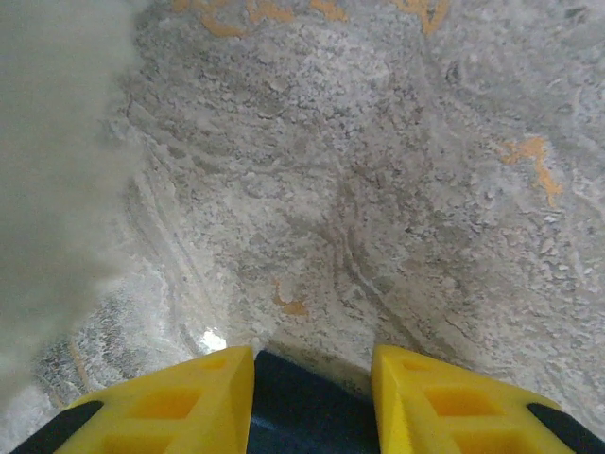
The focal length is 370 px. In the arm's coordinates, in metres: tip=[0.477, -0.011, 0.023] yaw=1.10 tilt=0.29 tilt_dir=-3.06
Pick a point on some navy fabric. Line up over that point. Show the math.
Navy fabric: pixel (303, 413)
Spot straight below the gripper: (314, 360)
Offset right in the image ≈ -0.002 m
Offset up in the image ≈ -0.010 m
Image right, in the arm's axes = (cos(yaw), sin(yaw)) = (cos(1.10), sin(1.10)) = (0.454, 0.891)
Image up, in the arm's axes = (-sin(yaw), cos(yaw)) = (-0.891, 0.454)
Move = offset right × image right + offset up × image up = -0.002 × (0.454, 0.891) + (-0.010) × (-0.891, 0.454) = (0.008, -0.006) m
Target = tip + move = (0.477, -0.011) + (0.008, -0.006) = (0.485, -0.017) m
Distance to move = √(0.008² + (-0.006)²) = 0.010 m
Lined up already (within 0.02 m)? 0.010 < 0.02, so yes
